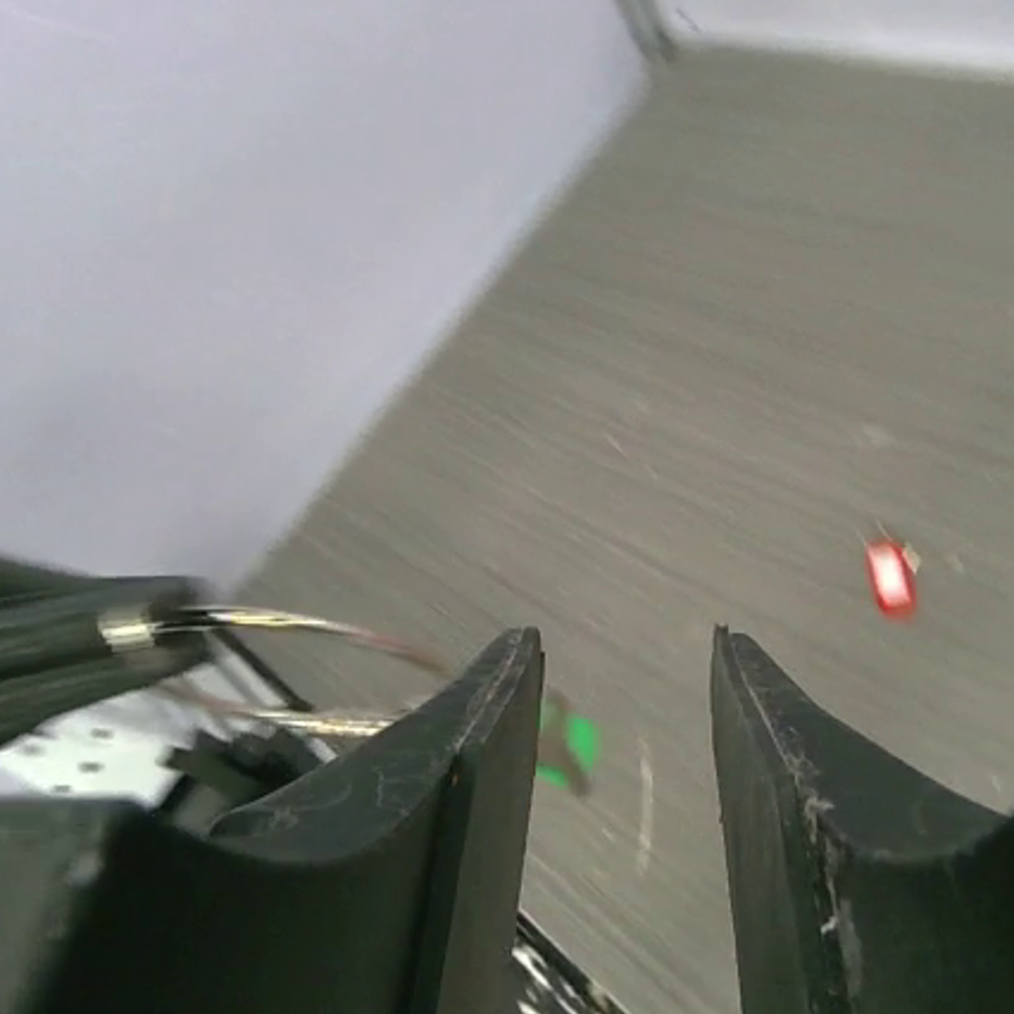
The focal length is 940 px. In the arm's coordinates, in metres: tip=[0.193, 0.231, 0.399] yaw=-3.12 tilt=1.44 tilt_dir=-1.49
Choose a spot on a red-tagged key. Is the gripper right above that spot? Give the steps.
Red-tagged key: pixel (891, 562)
Going straight down, the gripper lands at: (956, 960)
Error right in the picture ≈ 0.000 m
Error up in the picture ≈ 0.220 m
Picture right, in the arm's axes = (cos(yaw), sin(yaw)) = (cos(-3.12), sin(-3.12)) = (-1.000, -0.022)
Picture up, in the arm's axes = (-sin(yaw), cos(yaw)) = (0.022, -1.000)
Move = error right × picture right + error up × picture up = 0.000 × (-1.000, -0.022) + 0.220 × (0.022, -1.000) = (0.005, -0.220) m
Target = tip + move = (0.193, 0.231) + (0.005, -0.220) = (0.198, 0.011) m
Distance to move = √(0.005² + (-0.220)²) = 0.220 m
Lined up (within 0.02 m)? 0.220 ≥ 0.02, so no
